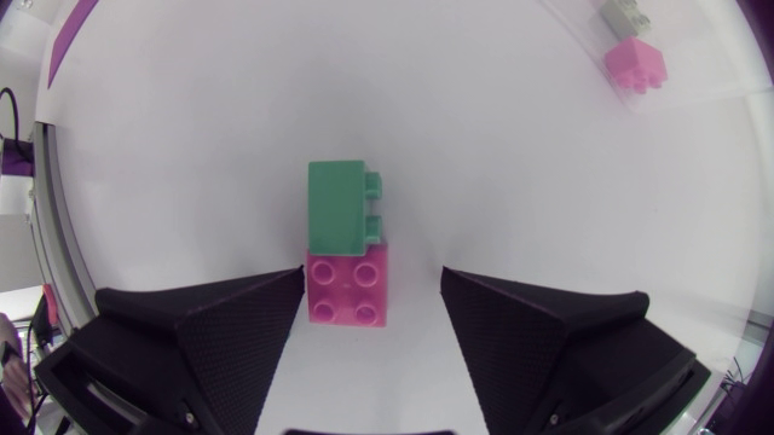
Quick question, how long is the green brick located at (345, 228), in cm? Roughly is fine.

3 cm

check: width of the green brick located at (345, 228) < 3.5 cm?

yes

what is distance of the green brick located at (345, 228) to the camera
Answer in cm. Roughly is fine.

9 cm

